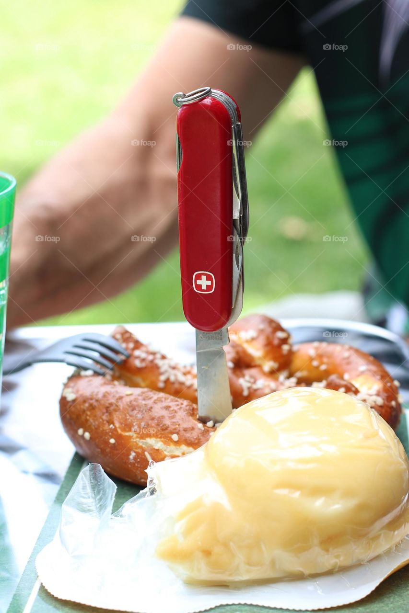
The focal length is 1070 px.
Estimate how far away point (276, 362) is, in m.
0.461
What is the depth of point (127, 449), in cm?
40.0
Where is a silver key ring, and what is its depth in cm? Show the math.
Pixel: (191, 96)
Edges: (172, 102), (211, 90)
Size in the image = √((211 − 172)² + (102 − 90)²) = 41 px
Real size ≈ 1.4 cm
Depth = focal length × real size / size in the image = 1070 × 1.4 / 41 = 36.5 cm
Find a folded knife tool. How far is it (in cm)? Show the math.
Pixel: (210, 234)
Edges: (207, 87), (215, 420)
Size in the image = √((215 − 207)² + (420 − 87)²) = 333 px
Real size ≈ 11.7 cm
Depth = focal length × real size / size in the image = 1070 × 11.7 / 333 = 37.6 cm
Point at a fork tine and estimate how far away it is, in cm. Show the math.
Pixel: (100, 350)
Edges: (75, 343), (122, 360)
Size in the image = √((122 − 75)² + (360 − 343)²) = 50 px
Real size ≈ 2.1 cm
Depth = focal length × real size / size in the image = 1070 × 2.1 / 50 = 44.9 cm
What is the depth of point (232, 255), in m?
0.378
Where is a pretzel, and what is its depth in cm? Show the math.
Pixel: (170, 393)
Edges: (63, 423), (374, 359)
Size in the image = √((374 − 63)² + (423 − 359)²) = 318 px
Real size ≈ 12.8 cm
Depth = focal length × real size / size in the image = 1070 × 12.8 / 318 = 43.1 cm
